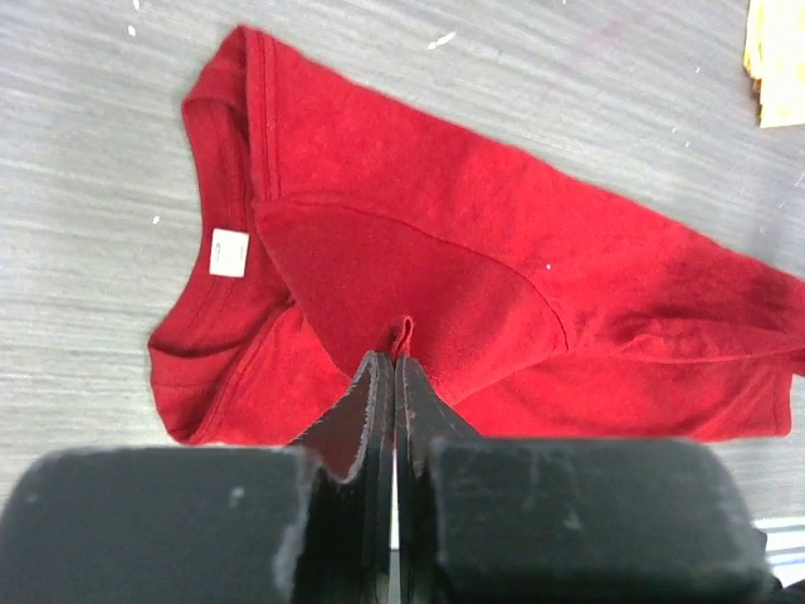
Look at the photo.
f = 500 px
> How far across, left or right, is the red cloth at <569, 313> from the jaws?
Right by 13.9 centimetres.
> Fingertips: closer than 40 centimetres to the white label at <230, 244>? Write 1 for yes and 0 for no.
1
